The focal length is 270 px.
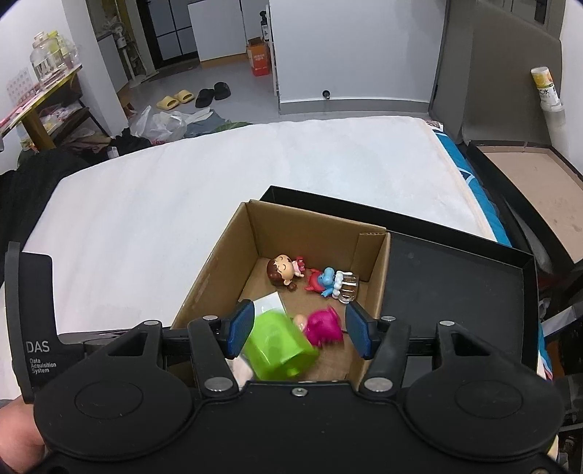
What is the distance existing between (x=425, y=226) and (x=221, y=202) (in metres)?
0.306

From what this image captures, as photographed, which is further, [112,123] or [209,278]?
[112,123]

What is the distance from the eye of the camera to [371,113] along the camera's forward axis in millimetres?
1401

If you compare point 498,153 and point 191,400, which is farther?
point 498,153

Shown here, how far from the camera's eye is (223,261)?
25.6 centimetres

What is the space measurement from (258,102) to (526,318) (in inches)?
66.28

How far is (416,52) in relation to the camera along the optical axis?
1103 millimetres

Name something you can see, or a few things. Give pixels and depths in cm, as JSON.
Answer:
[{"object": "green cup", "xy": [278, 345], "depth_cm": 22.0}, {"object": "cardboard box", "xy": [215, 266], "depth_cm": 24.0}]

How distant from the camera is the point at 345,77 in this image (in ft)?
4.142

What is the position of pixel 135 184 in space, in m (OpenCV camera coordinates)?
(-0.334, -0.113, 0.473)

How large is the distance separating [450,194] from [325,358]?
1.048ft

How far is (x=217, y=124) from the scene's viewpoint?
54.24 inches

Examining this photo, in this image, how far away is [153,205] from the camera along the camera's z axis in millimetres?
431

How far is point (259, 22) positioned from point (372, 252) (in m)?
2.472

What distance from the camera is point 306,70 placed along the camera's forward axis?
4.050ft

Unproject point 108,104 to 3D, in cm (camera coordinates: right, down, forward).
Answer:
(-122.5, -87.5, 126.5)

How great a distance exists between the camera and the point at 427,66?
3.820ft

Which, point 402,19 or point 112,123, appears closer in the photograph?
point 402,19
